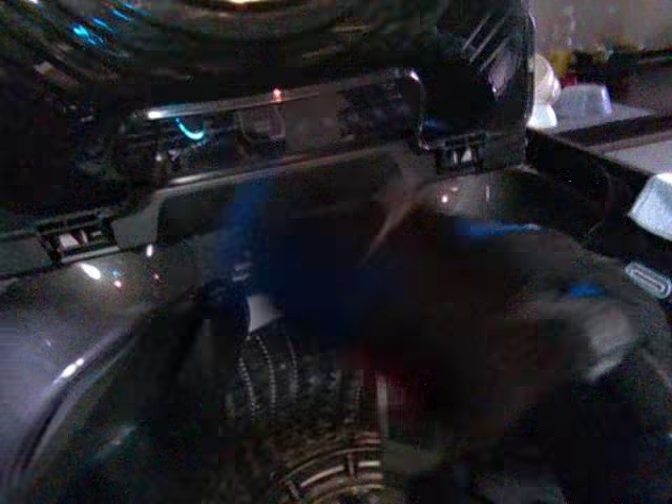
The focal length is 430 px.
- which farther the surface at [29, 114] vs the surface at [433, 90]: The surface at [433, 90].
- the surface at [63, 161] depth value: 12 inches.
- d_depth(the surface at [444, 193], the surface at [180, 226]): 3 inches.
- the surface at [330, 84] distance from lens: 13 inches.
